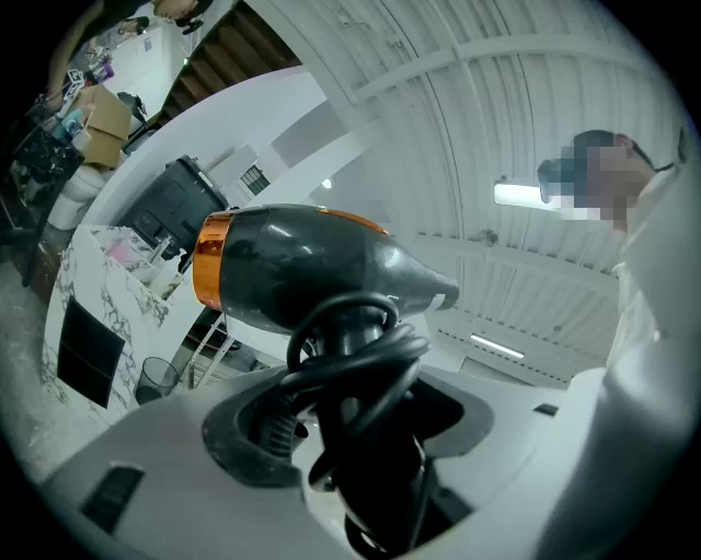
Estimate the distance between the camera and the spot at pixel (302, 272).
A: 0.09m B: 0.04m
A

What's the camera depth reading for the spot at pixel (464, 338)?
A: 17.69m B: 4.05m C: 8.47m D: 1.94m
B

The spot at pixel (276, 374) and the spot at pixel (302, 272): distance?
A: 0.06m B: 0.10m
A

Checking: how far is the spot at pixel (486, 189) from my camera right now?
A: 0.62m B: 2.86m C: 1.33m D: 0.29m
C

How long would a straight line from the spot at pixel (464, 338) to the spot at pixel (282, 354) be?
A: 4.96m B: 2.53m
A

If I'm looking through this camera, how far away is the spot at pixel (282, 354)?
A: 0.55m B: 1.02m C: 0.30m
B

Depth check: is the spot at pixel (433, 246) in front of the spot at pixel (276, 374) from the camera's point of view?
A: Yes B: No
B

